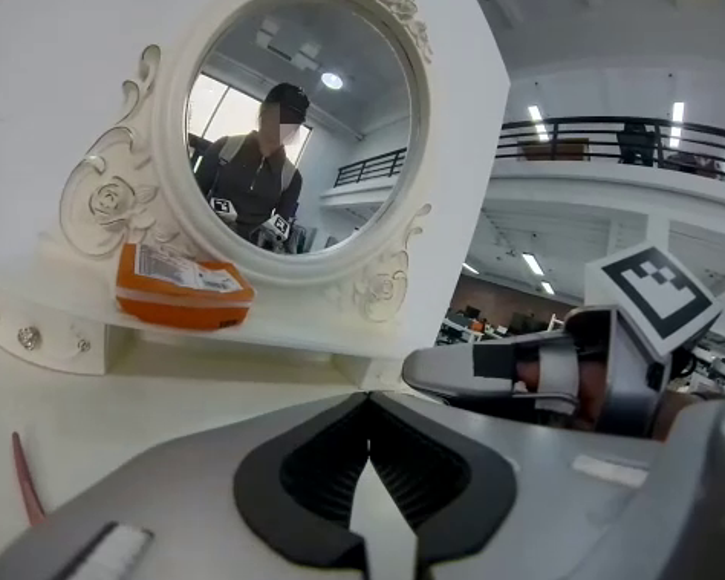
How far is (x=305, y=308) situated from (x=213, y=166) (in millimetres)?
283

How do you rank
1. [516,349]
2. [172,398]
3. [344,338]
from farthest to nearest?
[344,338] > [172,398] > [516,349]

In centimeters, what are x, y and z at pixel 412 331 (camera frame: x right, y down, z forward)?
(14.2, 11.9, 64.8)

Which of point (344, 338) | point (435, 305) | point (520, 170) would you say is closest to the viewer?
point (344, 338)

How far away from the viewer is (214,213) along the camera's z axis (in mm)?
293

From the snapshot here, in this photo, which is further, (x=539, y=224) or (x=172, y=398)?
(x=539, y=224)

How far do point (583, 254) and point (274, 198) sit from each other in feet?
13.977

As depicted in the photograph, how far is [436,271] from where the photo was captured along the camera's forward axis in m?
0.650

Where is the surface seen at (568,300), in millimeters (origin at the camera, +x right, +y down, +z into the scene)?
(4101, 233, 3674)

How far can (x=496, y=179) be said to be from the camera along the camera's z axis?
7.995ft

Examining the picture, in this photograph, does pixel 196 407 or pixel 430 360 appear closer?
pixel 430 360

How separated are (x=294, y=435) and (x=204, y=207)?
33.2 cm

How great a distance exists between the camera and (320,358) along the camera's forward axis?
1.535ft

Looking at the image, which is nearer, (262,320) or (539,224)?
(262,320)

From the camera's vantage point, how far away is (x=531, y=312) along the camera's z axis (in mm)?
4152

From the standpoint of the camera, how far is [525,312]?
13.912 ft

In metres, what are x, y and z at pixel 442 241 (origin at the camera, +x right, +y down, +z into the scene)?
(0.229, -0.140, 0.628)

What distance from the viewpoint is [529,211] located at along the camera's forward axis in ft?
8.123

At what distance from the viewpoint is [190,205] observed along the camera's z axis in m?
0.265

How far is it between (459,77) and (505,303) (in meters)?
5.097

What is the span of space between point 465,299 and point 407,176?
5187 millimetres

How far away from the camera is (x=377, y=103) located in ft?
1.355

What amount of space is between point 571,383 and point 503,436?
5.9cm
